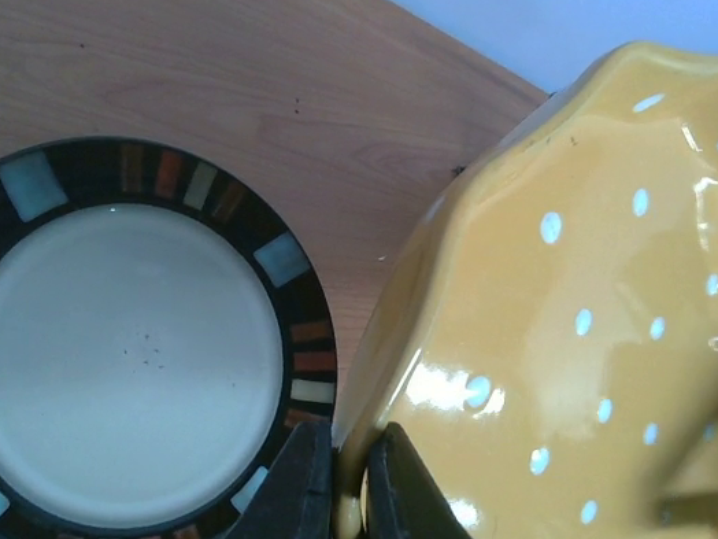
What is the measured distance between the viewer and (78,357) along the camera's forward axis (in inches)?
9.80

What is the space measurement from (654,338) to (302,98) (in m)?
0.32

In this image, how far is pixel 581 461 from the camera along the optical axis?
156 millimetres

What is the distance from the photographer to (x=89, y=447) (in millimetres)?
242

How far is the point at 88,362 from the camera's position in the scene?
251 mm

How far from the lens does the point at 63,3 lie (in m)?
0.30

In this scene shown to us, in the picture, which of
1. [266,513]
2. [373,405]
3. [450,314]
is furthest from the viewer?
[450,314]

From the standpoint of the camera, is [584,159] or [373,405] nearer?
[373,405]

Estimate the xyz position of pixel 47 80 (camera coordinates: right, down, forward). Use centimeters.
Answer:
(-17.0, -10.3, 28.3)

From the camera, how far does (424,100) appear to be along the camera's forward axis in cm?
53.4

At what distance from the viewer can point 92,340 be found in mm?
255

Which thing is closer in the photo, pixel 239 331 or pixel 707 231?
pixel 707 231

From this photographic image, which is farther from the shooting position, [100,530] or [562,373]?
[100,530]

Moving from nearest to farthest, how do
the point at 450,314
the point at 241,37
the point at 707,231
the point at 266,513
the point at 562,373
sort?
the point at 266,513 → the point at 450,314 → the point at 562,373 → the point at 707,231 → the point at 241,37

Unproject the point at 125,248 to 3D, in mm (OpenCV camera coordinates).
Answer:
(-122, -11, 275)

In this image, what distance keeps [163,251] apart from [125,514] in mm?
131

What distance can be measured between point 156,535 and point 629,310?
0.22 m

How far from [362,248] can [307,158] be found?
0.08 m

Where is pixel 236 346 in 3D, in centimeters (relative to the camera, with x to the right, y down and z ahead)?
(-7.0, 4.4, 30.5)

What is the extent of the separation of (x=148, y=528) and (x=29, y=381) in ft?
0.28

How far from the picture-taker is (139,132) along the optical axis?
0.31 meters

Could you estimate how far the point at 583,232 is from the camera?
14.5 cm
